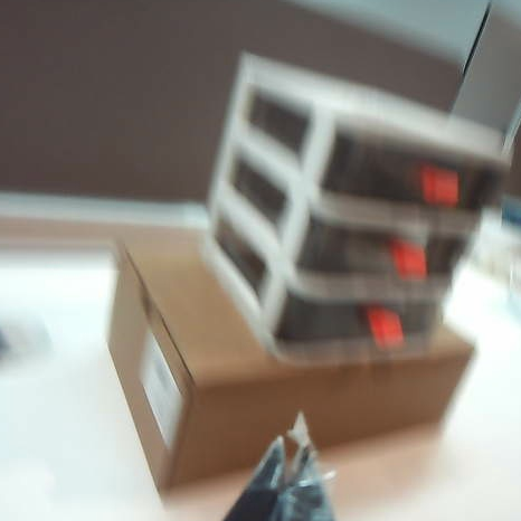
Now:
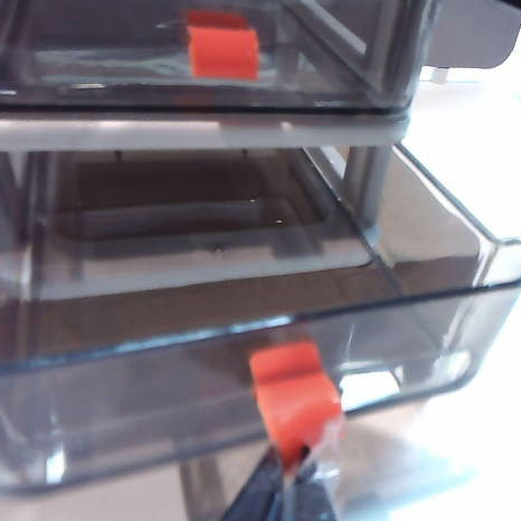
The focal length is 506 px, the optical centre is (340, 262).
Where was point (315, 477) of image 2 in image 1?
on the gripper
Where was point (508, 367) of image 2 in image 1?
[484, 423]
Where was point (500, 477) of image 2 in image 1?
[502, 482]
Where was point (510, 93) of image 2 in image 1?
hidden
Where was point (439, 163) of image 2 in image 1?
hidden
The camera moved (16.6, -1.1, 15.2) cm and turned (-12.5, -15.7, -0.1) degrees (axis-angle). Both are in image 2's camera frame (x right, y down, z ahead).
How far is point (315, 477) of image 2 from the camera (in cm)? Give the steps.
In image 1: it moves with the camera, so can't triangulate
Depth ≈ 8.6 cm
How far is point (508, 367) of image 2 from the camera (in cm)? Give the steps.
In image 1: (484, 423)
Lens distortion: small
Corrected for the turn = (484, 423) rotated by (12.5, 15.7, 0.1) degrees = (640, 320)
Shift in x = 640 − 508 = 132 px
Pixels from centre = 640 − 340 = 300 px
Depth = (focal length × move right − pixels from centre × move ahead) ÷ shift = (506 × 16.6 − 300 × 15.2) ÷ 132 = (8399.6 − 4560) ÷ 132 = 3839.6 ÷ 132 = 29.1 cm
